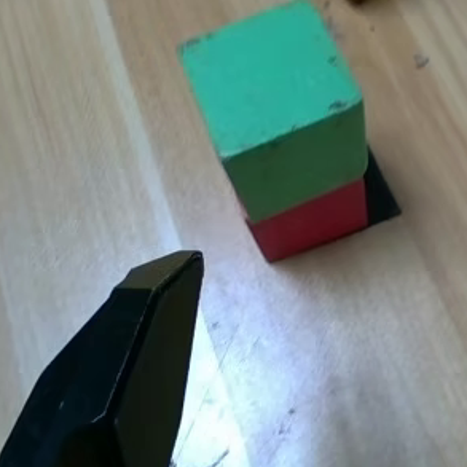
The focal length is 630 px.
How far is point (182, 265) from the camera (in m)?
0.116
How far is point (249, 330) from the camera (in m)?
0.222
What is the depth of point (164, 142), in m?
0.258
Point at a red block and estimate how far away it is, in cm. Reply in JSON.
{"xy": [333, 214], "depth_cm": 21.3}
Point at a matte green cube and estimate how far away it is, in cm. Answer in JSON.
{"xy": [278, 94], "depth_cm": 16.7}
